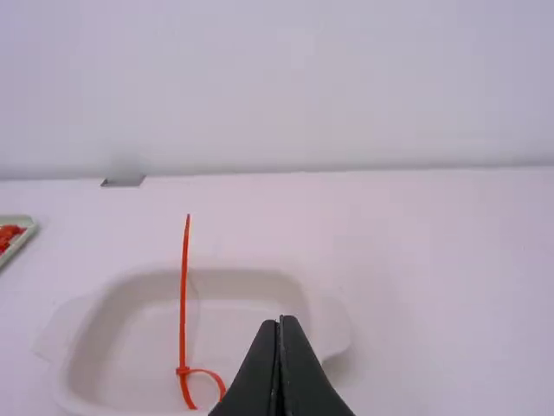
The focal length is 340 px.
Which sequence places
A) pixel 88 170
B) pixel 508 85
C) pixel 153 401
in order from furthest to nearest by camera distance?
pixel 88 170 > pixel 508 85 > pixel 153 401

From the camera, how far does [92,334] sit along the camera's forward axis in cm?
27.5

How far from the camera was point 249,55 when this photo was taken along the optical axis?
0.489 m

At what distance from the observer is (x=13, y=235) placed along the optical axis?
42.7 centimetres

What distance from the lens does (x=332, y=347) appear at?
0.252 m

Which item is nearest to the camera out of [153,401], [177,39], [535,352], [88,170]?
[153,401]

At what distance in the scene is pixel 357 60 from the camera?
49.6 centimetres

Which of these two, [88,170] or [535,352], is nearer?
[535,352]

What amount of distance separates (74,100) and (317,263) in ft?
1.457

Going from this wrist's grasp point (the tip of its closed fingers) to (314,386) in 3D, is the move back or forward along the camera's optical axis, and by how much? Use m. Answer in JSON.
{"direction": "back", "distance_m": 0.036}

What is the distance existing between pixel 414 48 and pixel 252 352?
1.759 feet

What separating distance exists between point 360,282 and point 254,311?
0.383 ft

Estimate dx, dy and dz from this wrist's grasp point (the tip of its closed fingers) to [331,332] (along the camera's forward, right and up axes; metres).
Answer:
(0.170, 0.041, -0.059)

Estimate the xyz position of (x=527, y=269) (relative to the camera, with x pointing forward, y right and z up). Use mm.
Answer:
(371, 275, -64)

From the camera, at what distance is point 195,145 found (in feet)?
1.840

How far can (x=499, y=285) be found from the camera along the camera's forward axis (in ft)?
1.153

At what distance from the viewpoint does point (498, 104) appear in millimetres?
536

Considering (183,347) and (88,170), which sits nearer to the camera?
(183,347)

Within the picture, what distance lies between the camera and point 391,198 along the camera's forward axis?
0.499 metres

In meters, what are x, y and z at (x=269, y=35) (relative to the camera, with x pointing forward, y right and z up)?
(0.476, -0.012, 0.248)

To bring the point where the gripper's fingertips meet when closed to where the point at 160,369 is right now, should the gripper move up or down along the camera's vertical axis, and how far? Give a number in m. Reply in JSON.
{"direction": "down", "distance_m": 0.095}

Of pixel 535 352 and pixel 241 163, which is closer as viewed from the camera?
pixel 535 352

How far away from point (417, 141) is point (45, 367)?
1.876ft

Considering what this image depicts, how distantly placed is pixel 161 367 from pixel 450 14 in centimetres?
55.9

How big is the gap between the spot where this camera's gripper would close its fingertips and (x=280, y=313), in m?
0.235

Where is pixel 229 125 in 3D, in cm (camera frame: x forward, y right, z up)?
(54.4, -7.7, 13.9)

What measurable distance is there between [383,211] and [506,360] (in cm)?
23.0
